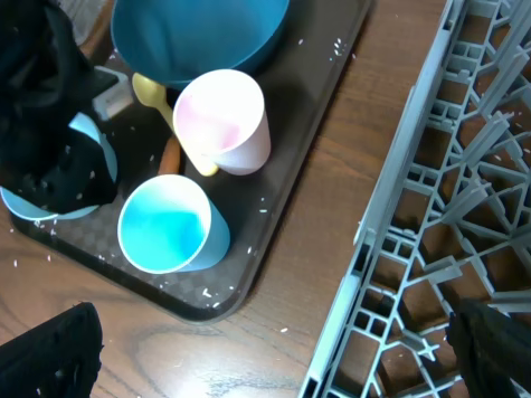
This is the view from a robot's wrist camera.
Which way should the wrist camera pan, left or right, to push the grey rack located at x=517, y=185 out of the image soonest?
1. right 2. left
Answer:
2.
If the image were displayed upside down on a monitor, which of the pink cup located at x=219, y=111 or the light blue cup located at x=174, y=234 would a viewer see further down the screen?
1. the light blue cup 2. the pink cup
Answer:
2.
